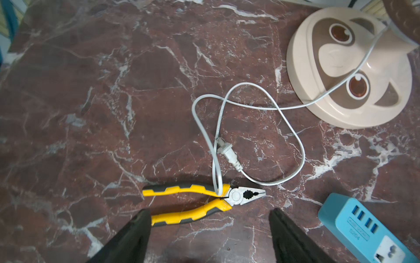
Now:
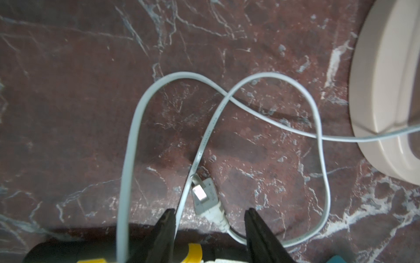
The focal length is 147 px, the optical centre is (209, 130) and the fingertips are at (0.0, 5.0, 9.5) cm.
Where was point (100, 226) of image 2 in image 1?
[172, 176]
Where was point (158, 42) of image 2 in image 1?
[191, 85]
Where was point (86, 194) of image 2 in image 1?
[165, 158]
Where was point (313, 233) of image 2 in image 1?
[298, 171]
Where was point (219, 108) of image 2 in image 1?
[222, 105]
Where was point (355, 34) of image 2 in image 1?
[284, 60]
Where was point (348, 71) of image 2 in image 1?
[287, 76]
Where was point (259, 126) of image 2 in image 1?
[246, 112]
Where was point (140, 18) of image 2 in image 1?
[183, 78]
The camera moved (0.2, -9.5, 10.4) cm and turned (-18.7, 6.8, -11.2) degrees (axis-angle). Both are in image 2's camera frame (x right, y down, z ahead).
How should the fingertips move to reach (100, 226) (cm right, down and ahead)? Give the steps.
Same point in image 1: (172, 176)
Lens distortion: small
Corrected for the turn = (172, 176) rotated by (18.7, -6.8, 11.2) degrees = (151, 118)
Parallax in y = 118 - 226 = -108 px
Pixels from centre = 118 - 130 = -12 px
Depth = (focal length * move down - pixels from centre * move ahead) / parallax = (147 * (-9.5) - (-12) * 10.4) / (-108) = (-1396.5 - (-124.8)) / (-108) = -1271.7 / (-108) = 11.8 cm
Right of the camera: about -8.8 cm
Down from the camera: about 7.1 cm
From the fingertips = (right, down, depth) - fingertips = (-8.8, 7.1, 11.8) - (0.0, 5.0, 9.5) = (-8.8, 2.1, 2.3) cm
Between the fingers? no
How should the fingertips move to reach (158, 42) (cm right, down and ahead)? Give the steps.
Same point in image 1: (191, 85)
Lens distortion: small
Corrected for the turn = (191, 85) rotated by (18.7, -6.8, 11.2) degrees = (184, 17)
Parallax in x = 184 - 158 = 26 px
Pixels from centre = 184 - 209 = -25 px
Depth = (focal length * move right - pixels from centre * move ahead) / parallax = (147 * 0.2 - (-25) * 10.4) / 26 = (29.4 - (-260)) / 26 = 289.4 / 26 = 11.1 cm
Right of the camera: about -3.9 cm
Down from the camera: about -6.3 cm
From the fingertips = (right, down, depth) - fingertips = (-3.9, -6.3, 11.1) - (0.0, 5.0, 9.5) = (-3.9, -11.3, 1.6) cm
Between the fingers? no
